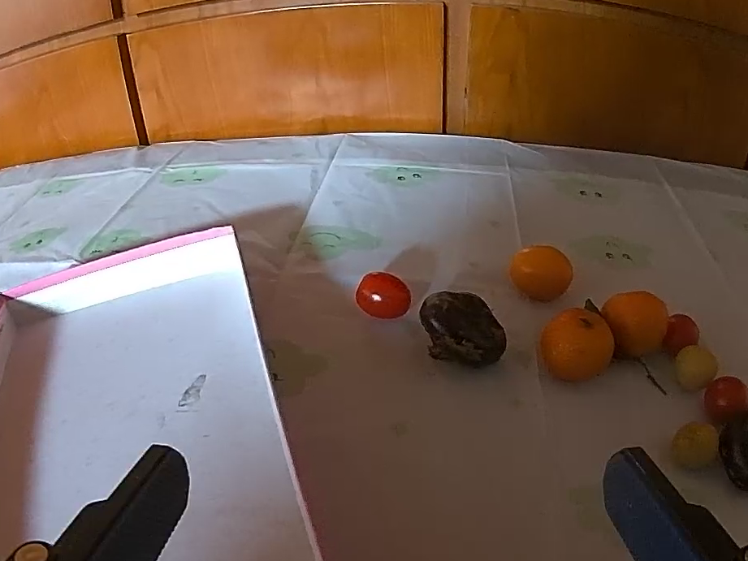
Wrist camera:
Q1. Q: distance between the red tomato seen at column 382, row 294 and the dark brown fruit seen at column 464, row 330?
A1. 0.056 metres

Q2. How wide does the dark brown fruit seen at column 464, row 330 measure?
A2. 0.043 metres

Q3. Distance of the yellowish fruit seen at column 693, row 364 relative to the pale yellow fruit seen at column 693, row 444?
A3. 0.057 metres

